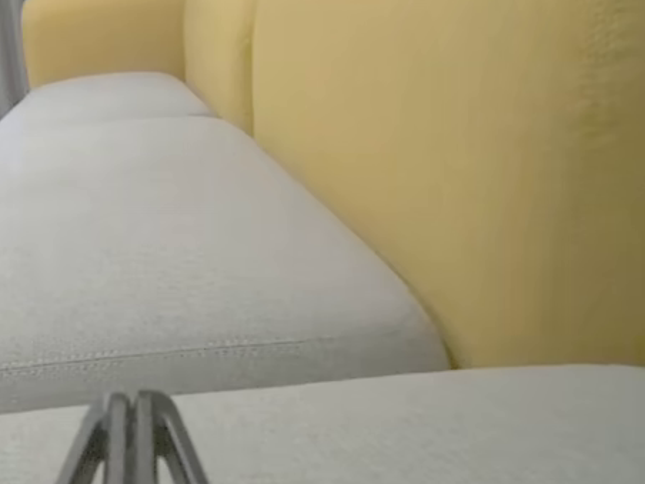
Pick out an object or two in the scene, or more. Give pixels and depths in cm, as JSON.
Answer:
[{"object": "yellow backrest", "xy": [637, 73], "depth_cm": 50.6}]

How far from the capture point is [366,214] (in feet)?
2.723

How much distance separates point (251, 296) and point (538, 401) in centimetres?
23.9

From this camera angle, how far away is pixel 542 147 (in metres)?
0.545

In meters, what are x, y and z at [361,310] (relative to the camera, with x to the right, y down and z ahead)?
(0.031, 0.056, 0.598)

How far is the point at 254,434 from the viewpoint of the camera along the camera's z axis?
0.355 metres

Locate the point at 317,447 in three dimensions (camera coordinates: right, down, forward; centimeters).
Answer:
(-0.1, 10.0, 34.9)

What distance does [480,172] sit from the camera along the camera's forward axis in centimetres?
60.0

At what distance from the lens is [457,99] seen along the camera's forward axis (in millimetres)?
637

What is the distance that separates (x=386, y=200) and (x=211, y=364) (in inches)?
12.22

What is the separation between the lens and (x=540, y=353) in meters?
0.568

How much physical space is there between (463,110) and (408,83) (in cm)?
11.3

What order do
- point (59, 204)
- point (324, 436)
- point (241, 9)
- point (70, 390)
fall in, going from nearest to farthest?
point (324, 436) < point (70, 390) < point (59, 204) < point (241, 9)

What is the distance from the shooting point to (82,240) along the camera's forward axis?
66.1 centimetres

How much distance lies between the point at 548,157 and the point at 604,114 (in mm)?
41

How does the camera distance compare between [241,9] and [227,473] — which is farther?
[241,9]

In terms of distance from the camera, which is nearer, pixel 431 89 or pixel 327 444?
pixel 327 444

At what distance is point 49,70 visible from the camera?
2.542 m
